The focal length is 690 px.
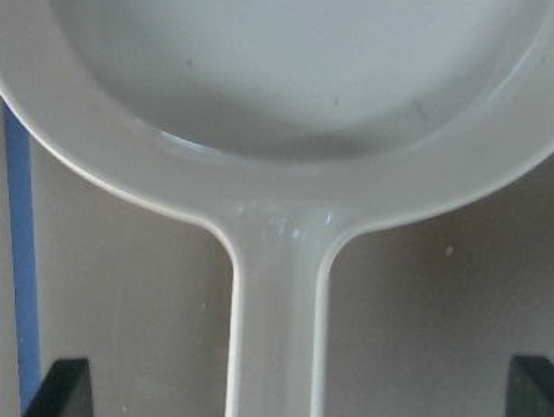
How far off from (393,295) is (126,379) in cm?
11.7

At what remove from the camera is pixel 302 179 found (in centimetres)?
26.1

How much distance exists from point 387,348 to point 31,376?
15.1cm

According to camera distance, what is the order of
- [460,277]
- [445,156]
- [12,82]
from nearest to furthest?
1. [12,82]
2. [445,156]
3. [460,277]

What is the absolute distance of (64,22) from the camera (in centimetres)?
25.4

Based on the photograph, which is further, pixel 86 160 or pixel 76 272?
pixel 76 272

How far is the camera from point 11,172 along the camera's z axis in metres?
0.275

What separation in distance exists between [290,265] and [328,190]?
0.038 metres

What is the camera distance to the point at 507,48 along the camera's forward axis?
0.258 meters

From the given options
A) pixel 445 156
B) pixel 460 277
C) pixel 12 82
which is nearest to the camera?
pixel 12 82

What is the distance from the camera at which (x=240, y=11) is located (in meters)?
0.257

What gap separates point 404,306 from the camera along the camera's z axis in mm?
282

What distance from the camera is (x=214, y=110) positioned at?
0.865 feet

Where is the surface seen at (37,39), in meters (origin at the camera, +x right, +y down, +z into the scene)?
(-0.087, -0.062, 0.249)

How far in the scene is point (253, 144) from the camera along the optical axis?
26.6 centimetres

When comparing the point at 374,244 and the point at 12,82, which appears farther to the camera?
the point at 374,244

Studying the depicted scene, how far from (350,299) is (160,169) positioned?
0.093 m

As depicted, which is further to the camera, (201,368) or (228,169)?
(201,368)

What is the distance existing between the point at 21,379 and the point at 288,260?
0.139m

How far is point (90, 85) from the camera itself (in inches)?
10.27

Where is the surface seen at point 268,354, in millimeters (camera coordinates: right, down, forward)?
(-3, 48, 228)

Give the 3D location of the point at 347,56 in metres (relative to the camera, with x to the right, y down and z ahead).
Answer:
(0.026, -0.057, 0.260)

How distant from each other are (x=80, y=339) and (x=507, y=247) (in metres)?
0.178
